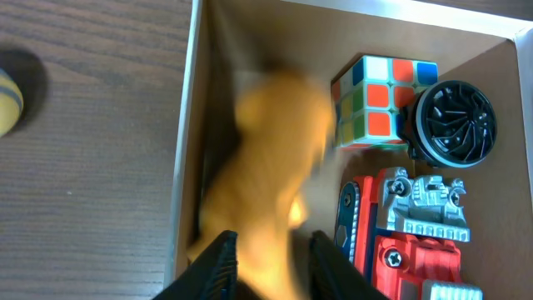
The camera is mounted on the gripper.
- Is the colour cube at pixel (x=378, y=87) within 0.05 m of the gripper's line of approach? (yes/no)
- no
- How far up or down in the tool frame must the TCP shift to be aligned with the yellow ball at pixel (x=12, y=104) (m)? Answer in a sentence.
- The gripper should go 0.025 m up.
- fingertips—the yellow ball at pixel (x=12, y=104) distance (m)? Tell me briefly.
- Approximately 0.181 m.
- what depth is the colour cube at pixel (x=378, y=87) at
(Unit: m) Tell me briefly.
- Approximately 0.177 m.
